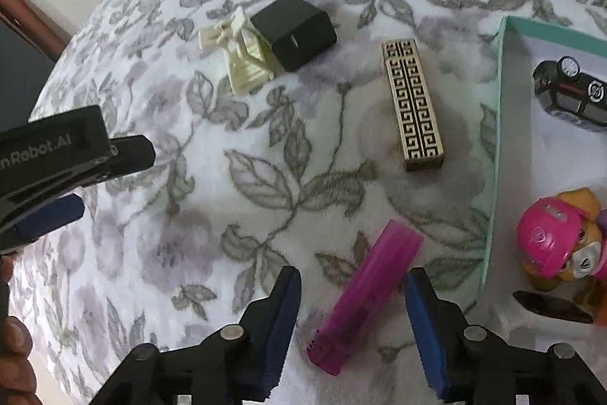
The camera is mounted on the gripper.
If this image were shown on a transparent display and viewed from its front, is the toy car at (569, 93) to the right or left of the pink lighter? -> right
Which way does the toy car travel if it's shoved outward, away from the photo's middle, left or right? -> right
In pixel coordinates with the origin at the top-left and y increasing downward, which has the smaller y value: the pink lighter or the toy car? -> the toy car
